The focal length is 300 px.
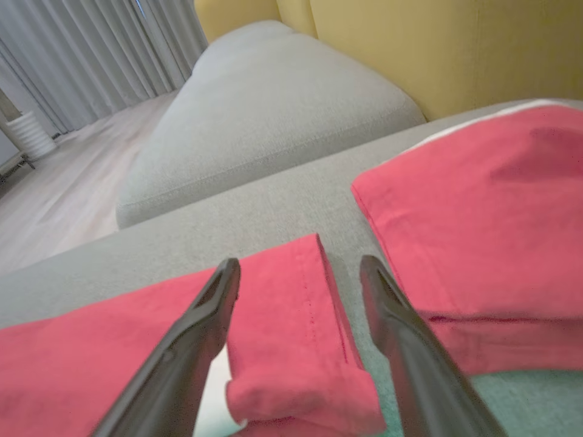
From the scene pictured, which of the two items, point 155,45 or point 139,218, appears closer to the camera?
point 139,218

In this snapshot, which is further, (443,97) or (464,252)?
(443,97)

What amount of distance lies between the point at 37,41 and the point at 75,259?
3.770 meters

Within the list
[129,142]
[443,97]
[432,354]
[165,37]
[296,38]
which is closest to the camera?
[432,354]

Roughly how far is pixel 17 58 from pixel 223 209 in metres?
3.969

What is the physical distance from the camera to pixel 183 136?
22.58 inches

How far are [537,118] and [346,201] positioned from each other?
0.129 meters

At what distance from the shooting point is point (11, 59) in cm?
291.4

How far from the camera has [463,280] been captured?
0.127 m

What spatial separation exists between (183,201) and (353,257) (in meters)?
0.373

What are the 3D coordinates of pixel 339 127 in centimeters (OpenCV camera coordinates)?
(7.3, -13.9, 47.3)

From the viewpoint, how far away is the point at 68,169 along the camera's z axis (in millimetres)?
2111

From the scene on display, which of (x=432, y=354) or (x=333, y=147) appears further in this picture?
(x=333, y=147)

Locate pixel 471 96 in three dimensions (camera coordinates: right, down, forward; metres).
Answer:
(0.258, -0.174, 0.434)

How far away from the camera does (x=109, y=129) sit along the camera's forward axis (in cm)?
274.3

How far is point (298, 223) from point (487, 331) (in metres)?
0.148

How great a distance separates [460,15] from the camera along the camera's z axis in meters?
0.391

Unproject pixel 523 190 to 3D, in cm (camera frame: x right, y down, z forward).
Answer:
(11.2, -1.4, 14.3)

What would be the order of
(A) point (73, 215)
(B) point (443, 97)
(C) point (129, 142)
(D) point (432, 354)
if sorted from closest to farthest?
(D) point (432, 354)
(B) point (443, 97)
(A) point (73, 215)
(C) point (129, 142)

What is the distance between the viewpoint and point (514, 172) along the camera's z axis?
15.1 cm

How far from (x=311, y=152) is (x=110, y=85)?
3.528 m

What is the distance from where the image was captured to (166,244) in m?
0.272

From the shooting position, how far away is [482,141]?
0.173 metres
